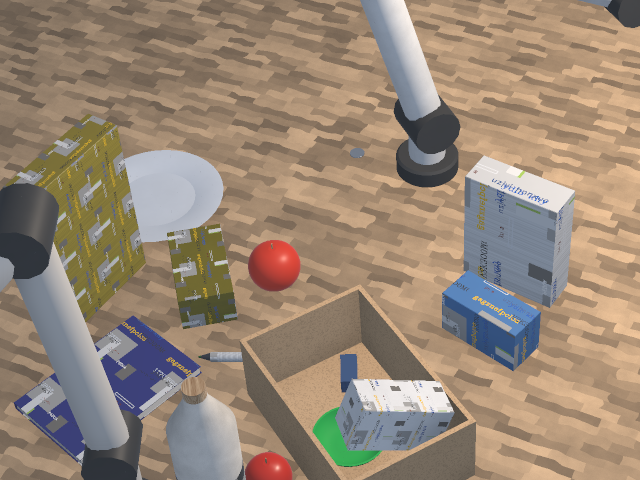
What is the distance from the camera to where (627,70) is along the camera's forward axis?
8.420 feet

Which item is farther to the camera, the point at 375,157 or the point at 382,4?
the point at 375,157

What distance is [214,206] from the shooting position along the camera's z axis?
2354mm

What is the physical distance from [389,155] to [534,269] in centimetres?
42.0

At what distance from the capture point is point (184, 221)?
2338 mm

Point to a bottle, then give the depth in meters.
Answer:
(203, 436), 1.707 meters

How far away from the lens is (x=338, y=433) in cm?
200.7

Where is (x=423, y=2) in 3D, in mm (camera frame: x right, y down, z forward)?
(203, -466, 2758)

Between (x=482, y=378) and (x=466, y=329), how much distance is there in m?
0.079

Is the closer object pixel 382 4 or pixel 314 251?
pixel 382 4

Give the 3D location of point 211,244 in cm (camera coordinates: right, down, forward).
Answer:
(-17.1, 0.7, 221.7)

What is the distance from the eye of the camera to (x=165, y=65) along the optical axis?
2.664 metres

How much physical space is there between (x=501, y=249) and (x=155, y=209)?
0.604m

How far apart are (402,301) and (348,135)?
1.356 feet

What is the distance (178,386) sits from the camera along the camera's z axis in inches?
82.18

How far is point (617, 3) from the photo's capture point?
213.4 centimetres

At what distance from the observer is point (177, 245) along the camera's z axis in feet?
7.284

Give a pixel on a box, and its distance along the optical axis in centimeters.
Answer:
(490, 320), 204.6 centimeters
